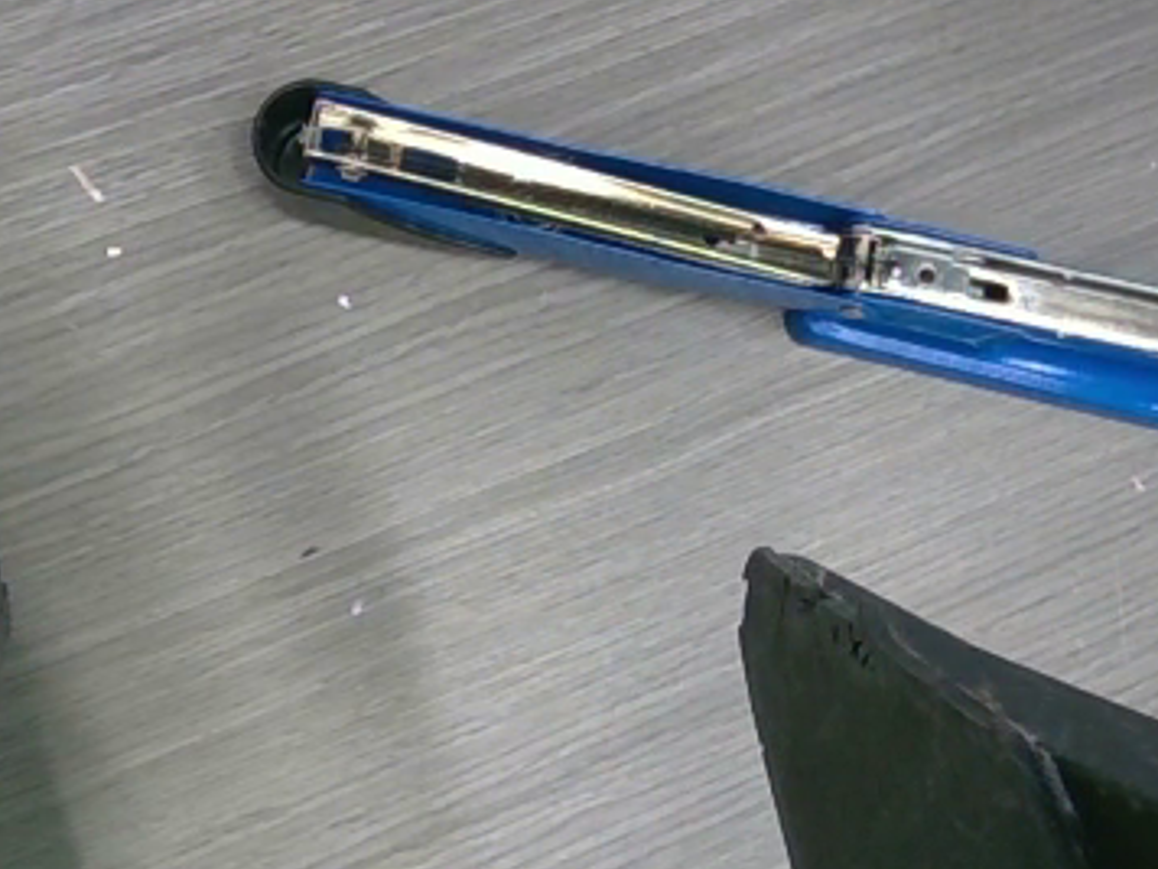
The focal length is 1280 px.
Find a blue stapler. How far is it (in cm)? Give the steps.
Pixel: (925, 301)
Opposite edges: (811, 342), (843, 206)
Apparent span = sqrt((843 - 811)**2 + (342 - 206)**2) = 140 px
Real span ~ 3.4 cm
Depth = focal length * real span / apparent span = 1280 * 3.4 / 140 = 31.1 cm
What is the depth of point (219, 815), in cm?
29.2
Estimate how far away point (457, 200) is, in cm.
28.9
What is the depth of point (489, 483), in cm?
30.7
